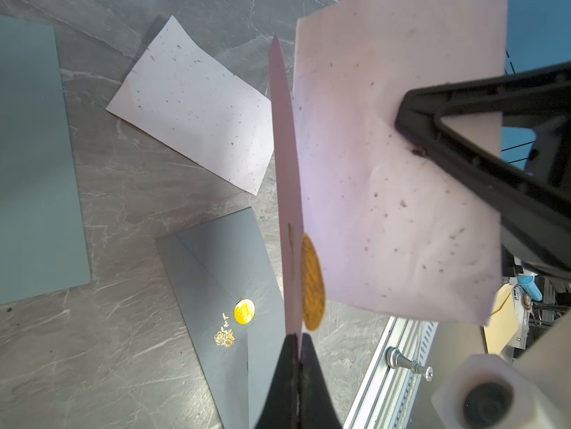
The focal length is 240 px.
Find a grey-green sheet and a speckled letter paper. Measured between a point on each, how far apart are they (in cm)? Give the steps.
Grey-green sheet: at (16, 159), depth: about 19.4 cm
Speckled letter paper: at (390, 186), depth: about 10.1 cm
Offset in the image plane: about 26.9 cm
Depth offset = 19.4 - 10.1 = 9.3 cm
Distance = sqrt(offset in the image plane^2 + depth offset^2) = sqrt(26.9^2 + 9.3^2) = 28.5 cm
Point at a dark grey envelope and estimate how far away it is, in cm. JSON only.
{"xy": [220, 290], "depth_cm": 26.6}
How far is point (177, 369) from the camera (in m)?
0.23
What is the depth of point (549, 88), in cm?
8.1
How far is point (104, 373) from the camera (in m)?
0.21
